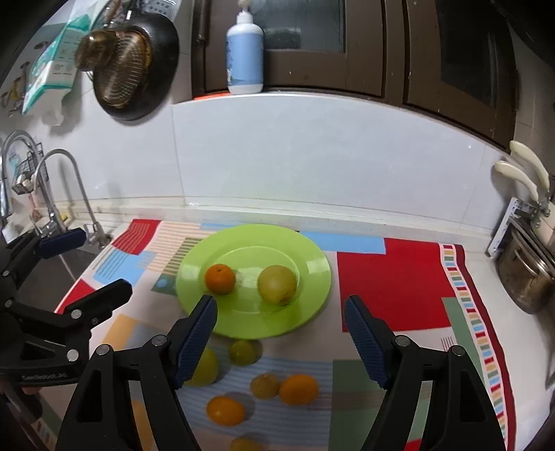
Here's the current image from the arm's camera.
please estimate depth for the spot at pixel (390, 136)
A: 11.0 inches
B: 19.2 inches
A
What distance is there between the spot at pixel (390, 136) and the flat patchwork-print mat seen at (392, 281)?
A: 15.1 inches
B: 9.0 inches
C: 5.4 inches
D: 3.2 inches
B
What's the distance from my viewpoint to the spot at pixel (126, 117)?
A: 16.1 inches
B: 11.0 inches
B
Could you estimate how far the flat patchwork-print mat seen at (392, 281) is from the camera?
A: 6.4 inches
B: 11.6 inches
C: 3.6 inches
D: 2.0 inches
B
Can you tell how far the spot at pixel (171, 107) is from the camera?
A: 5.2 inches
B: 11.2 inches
B
